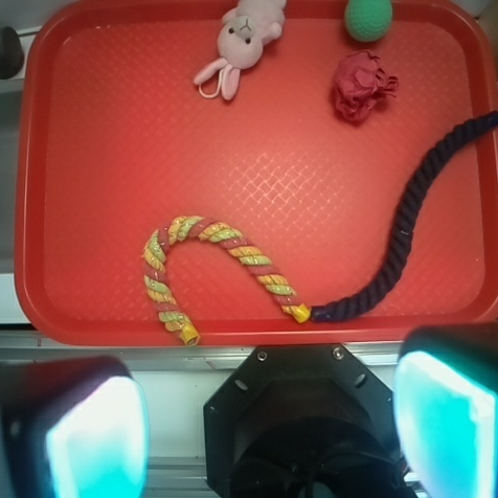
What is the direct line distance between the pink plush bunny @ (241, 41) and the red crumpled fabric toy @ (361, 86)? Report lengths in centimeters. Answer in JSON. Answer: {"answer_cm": 10.0}
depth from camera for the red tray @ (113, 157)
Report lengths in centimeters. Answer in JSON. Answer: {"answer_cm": 27.9}
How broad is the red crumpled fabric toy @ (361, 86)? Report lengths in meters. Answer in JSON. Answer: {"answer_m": 0.044}
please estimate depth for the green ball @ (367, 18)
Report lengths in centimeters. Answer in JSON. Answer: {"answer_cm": 26.5}
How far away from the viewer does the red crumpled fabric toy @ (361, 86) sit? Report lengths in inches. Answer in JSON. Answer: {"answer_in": 9.7}
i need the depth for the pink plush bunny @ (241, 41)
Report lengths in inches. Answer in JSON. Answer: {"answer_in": 10.3}
